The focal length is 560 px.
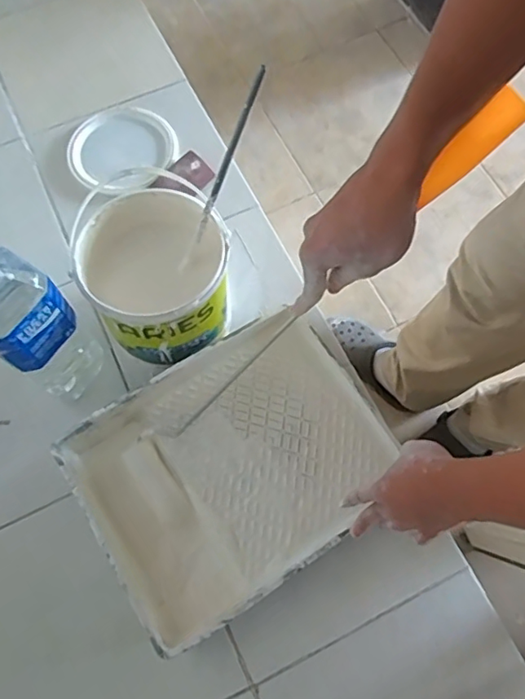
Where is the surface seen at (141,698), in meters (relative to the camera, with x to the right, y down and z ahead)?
(-0.140, 0.403, 0.645)

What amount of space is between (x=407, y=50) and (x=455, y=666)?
56.20 inches

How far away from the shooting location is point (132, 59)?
1007 millimetres

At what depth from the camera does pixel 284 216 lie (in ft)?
4.352

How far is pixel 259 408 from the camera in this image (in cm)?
72.0

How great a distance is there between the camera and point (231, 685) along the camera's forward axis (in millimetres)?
646

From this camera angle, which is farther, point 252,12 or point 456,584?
point 252,12

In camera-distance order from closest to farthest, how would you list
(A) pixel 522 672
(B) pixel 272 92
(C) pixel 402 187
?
(C) pixel 402 187 → (A) pixel 522 672 → (B) pixel 272 92

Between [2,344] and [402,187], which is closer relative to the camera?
[402,187]

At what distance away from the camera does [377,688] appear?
2.100 ft

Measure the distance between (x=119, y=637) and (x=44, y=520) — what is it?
0.173 metres

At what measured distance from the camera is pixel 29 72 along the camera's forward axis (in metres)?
0.982

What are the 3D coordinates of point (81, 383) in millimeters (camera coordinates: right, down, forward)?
(-250, 47, 773)

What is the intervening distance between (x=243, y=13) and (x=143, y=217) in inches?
44.80

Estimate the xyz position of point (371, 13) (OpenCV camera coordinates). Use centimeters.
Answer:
(29.7, -91.6, 152.1)

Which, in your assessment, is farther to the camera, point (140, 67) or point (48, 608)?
point (140, 67)

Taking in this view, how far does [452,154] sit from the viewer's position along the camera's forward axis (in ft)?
1.355

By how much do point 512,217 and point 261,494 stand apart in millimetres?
448

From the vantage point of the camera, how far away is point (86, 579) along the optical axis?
0.697 meters

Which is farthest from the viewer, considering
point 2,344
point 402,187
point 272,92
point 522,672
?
point 272,92

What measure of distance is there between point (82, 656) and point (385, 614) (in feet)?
1.193

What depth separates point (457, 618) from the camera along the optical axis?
2.206 feet

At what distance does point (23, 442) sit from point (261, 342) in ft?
1.150
